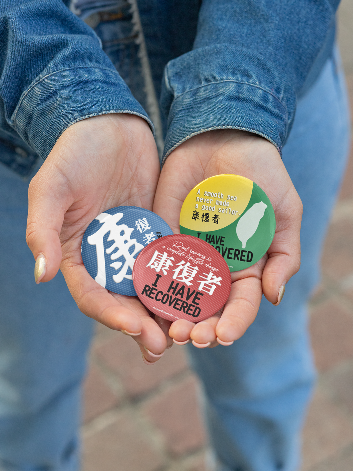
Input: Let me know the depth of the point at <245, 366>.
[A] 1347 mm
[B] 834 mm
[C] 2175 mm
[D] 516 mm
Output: [D] 516 mm
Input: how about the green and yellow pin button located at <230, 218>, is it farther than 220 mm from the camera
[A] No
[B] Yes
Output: [B] Yes
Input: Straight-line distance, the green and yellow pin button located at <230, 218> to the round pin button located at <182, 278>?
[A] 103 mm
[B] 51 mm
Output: [B] 51 mm
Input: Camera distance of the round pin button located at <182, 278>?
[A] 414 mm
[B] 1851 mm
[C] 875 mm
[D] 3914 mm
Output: [A] 414 mm
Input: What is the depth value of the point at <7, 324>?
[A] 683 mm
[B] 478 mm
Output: [B] 478 mm
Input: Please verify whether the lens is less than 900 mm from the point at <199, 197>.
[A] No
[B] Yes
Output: [B] Yes
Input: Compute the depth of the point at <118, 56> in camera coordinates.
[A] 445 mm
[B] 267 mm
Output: [A] 445 mm
